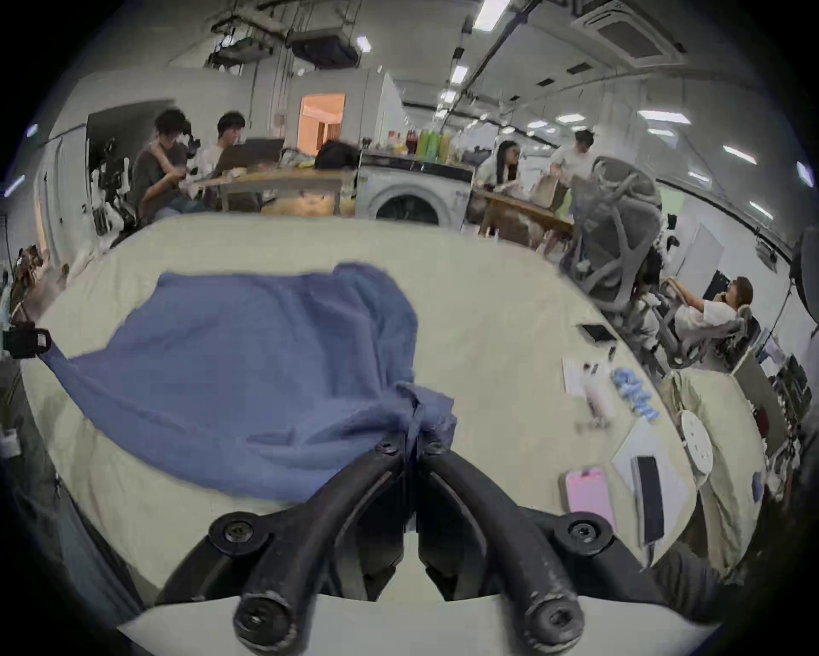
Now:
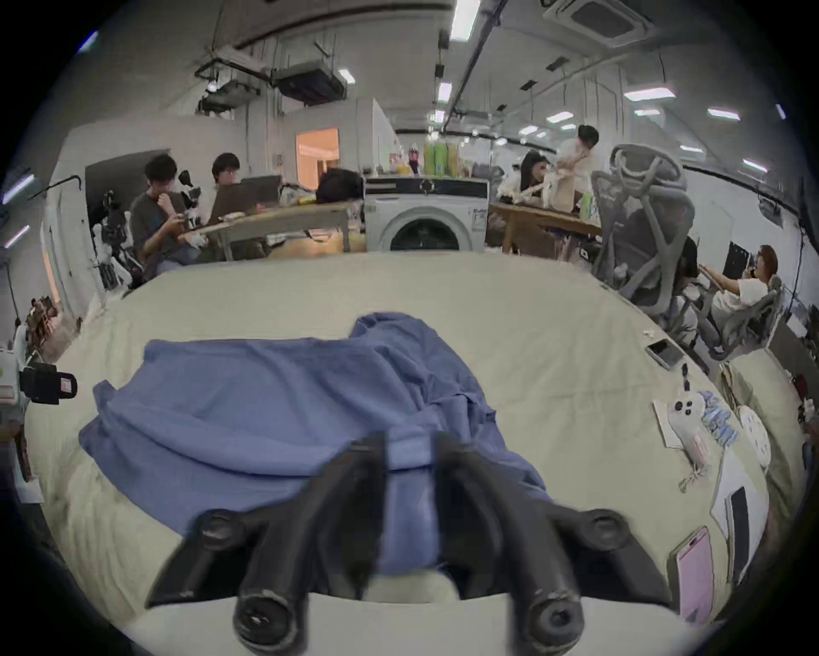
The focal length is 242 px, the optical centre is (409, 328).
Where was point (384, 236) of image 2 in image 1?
[372, 204]
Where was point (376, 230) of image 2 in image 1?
[366, 198]
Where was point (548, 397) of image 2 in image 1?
[468, 335]
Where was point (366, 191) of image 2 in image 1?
[361, 164]
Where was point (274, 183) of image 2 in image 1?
[277, 146]
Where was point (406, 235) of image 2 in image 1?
[393, 205]
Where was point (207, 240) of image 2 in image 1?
[205, 191]
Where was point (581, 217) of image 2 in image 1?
[557, 214]
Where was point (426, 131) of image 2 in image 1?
[435, 108]
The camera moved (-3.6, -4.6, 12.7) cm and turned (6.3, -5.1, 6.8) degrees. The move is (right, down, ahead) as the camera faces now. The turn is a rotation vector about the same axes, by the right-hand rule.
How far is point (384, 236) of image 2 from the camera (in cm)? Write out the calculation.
Match in image 1: (372, 204)
Lens distortion: too large to triangulate
Estimated depth: about 112.7 cm
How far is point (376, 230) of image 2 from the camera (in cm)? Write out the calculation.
Match in image 1: (366, 198)
Lens distortion: too large to triangulate
Estimated depth: about 110.2 cm
